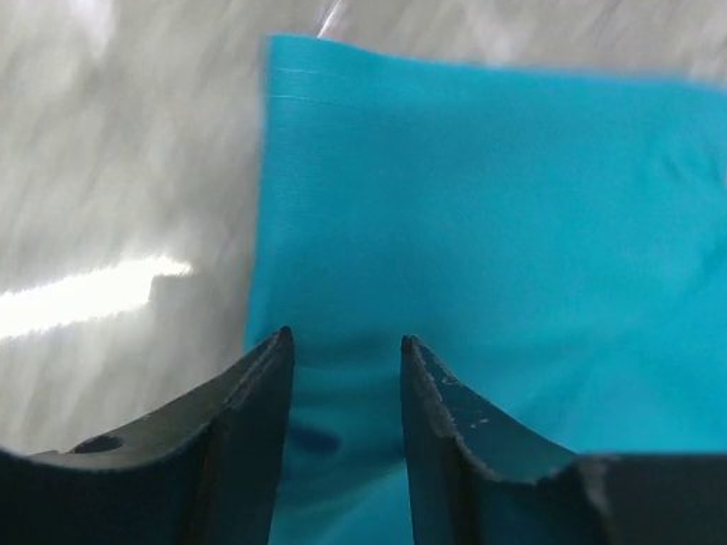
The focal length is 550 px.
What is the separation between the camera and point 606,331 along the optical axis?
171 millimetres

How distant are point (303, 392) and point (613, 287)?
100 millimetres

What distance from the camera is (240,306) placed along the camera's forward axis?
0.491ft

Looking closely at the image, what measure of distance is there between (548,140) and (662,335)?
0.075m

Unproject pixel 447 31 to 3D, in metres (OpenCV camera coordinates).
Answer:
(0.024, -0.069, 0.159)

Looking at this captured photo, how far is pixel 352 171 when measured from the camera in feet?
0.498

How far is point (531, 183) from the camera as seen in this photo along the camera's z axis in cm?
16.2

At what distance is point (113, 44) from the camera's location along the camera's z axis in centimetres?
13.9

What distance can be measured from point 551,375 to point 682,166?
79mm

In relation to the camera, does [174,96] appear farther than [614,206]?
No

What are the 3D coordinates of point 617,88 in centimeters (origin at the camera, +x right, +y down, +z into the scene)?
(7.8, -5.7, 16.9)

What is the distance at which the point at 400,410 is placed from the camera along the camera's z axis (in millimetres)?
161

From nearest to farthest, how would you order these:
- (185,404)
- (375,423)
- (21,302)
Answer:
(185,404), (21,302), (375,423)

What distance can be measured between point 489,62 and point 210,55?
79 mm

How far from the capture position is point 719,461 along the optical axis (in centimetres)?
3.3

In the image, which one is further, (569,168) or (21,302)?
(569,168)

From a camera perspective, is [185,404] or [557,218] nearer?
[185,404]

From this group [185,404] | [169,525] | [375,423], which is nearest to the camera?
[169,525]

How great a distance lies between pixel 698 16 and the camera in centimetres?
17.8

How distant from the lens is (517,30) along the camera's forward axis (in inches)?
6.46

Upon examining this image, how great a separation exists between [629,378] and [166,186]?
150 millimetres

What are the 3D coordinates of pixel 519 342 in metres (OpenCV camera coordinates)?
(0.047, 0.021, 0.164)

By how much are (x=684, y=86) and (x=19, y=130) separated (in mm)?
194
